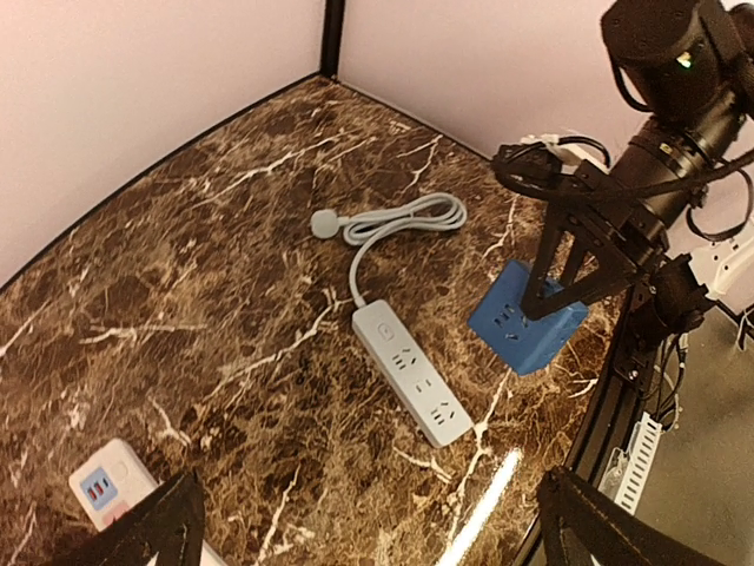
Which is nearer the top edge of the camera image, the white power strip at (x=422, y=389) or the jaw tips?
the white power strip at (x=422, y=389)
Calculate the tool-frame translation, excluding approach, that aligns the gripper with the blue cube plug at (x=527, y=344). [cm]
right: 10.4cm, then down: 5.4cm
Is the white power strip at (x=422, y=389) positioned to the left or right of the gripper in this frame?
right
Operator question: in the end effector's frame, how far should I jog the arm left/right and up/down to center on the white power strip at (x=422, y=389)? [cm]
right: 5.3cm, then down: 17.6cm
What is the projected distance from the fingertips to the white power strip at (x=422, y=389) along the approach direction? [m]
0.263m
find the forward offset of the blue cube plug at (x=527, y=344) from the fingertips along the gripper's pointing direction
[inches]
6.1in
